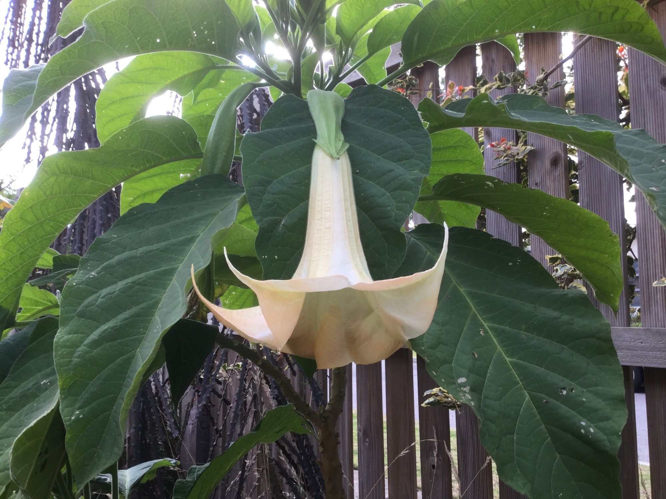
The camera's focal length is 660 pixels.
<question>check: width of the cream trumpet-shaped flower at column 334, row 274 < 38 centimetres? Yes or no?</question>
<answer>Yes</answer>
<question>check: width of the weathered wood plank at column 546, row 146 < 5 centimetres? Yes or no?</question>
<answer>No</answer>
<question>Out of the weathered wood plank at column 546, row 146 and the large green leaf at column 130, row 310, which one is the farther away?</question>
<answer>The weathered wood plank sits farther back.</answer>
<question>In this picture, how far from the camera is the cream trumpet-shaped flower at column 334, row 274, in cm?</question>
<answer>I'd estimate 53.7 centimetres.</answer>
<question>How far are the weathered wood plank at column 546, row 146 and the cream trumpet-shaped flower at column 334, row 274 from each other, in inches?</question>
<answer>38.6 inches</answer>
